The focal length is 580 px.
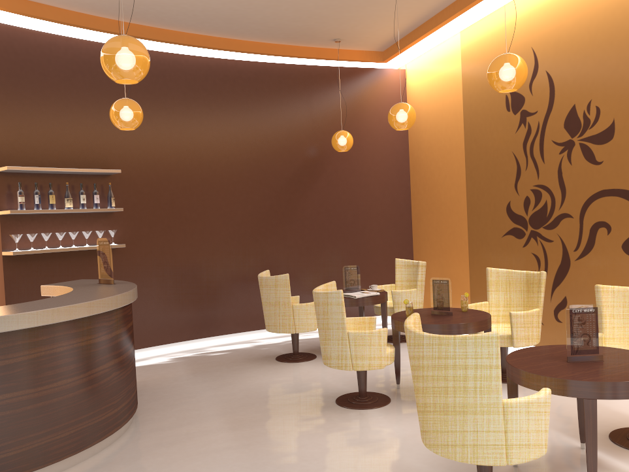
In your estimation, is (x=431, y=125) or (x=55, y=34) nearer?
(x=55, y=34)

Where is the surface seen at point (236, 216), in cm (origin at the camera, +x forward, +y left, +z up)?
(786, 106, 26)

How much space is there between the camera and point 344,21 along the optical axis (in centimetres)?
714

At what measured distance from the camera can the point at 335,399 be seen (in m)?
5.09

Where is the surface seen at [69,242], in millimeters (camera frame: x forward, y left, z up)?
(6559, 2782, -78)

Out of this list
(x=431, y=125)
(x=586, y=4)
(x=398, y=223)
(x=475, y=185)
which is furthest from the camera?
(x=398, y=223)

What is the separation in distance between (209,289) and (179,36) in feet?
10.6

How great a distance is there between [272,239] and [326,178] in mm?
1207

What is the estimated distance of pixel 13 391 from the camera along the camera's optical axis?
3.54m

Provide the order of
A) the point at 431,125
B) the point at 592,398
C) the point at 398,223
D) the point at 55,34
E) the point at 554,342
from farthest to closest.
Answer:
the point at 398,223
the point at 431,125
the point at 55,34
the point at 554,342
the point at 592,398

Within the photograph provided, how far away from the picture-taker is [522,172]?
20.8 feet

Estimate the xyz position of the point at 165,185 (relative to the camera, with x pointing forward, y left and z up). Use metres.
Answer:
(7.34, 1.89, 0.64)

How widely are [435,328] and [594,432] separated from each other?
1.84m

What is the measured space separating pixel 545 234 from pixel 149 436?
432 centimetres

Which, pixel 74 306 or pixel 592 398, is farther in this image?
pixel 74 306

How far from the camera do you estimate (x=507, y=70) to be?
14.2 ft

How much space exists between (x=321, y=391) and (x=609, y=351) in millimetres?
2581

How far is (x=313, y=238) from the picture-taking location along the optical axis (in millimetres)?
8352

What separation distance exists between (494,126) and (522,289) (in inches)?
82.9

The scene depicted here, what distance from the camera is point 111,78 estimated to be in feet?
11.7

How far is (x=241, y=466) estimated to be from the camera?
3.77 meters

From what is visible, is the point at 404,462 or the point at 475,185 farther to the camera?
the point at 475,185

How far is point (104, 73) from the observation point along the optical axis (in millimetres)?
6871
